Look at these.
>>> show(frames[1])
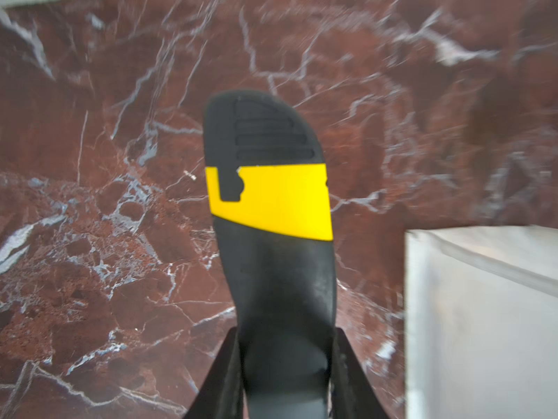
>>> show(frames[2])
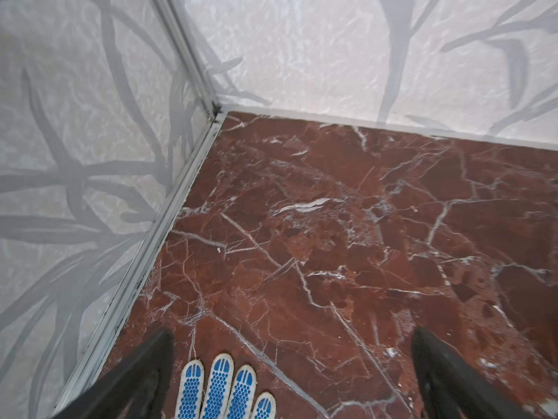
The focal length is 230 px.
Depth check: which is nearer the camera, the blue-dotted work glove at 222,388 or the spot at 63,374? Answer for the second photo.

The blue-dotted work glove at 222,388

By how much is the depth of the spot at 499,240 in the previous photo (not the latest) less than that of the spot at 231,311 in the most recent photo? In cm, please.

12.1 cm

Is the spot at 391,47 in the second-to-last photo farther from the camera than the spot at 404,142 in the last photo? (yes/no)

No

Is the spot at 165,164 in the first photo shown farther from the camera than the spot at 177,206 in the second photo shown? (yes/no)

No

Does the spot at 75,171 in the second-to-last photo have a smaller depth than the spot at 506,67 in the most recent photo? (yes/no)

Yes

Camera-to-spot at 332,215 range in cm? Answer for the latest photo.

38.3 cm

